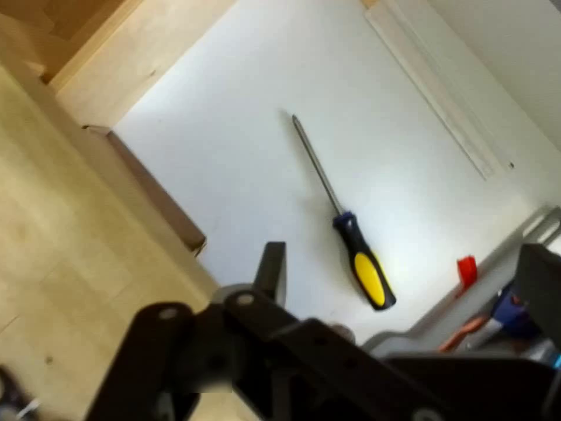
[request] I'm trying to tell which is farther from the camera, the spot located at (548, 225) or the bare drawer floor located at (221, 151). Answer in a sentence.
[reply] The bare drawer floor lies farther out.
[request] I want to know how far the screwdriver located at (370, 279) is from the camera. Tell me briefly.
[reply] Roughly 15.1 inches.
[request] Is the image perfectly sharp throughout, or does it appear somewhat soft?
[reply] Somewhat soft
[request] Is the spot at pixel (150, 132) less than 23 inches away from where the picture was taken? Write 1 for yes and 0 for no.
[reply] 1
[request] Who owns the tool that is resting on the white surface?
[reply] Cannot be determined from the photo
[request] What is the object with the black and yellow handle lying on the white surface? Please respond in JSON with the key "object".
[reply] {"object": "screwdriver"}
